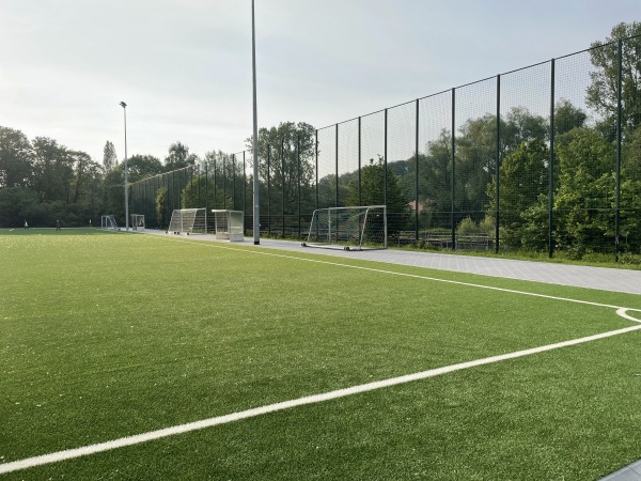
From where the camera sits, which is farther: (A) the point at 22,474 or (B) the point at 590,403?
(B) the point at 590,403

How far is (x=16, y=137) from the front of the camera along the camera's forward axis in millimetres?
74375

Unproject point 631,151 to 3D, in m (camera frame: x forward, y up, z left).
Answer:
(13.12, 2.54, -8.86)

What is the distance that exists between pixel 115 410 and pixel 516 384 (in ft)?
8.95

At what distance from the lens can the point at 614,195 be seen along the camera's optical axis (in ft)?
41.7

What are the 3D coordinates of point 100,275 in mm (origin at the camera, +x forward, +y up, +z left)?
(9852, -741, 4686)

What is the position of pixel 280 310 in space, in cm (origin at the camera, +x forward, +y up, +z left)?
(602, -91, 52)

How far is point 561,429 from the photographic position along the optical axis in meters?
2.63

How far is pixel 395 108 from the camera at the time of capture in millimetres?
20312

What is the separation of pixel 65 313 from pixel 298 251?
11.9m

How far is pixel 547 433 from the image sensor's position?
2584 mm

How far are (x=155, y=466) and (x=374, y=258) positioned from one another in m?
12.5

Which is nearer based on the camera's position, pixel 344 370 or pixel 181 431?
pixel 181 431

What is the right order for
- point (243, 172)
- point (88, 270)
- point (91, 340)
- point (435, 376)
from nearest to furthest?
point (435, 376), point (91, 340), point (88, 270), point (243, 172)

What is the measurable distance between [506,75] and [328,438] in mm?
16317

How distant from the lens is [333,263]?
12703 millimetres

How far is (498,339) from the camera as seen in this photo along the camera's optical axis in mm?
4609

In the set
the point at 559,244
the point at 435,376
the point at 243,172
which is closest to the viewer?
the point at 435,376

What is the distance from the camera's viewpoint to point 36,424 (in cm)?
266

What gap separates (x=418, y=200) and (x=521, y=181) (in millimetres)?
4510

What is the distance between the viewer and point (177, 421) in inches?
106

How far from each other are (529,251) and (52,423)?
49.2 ft
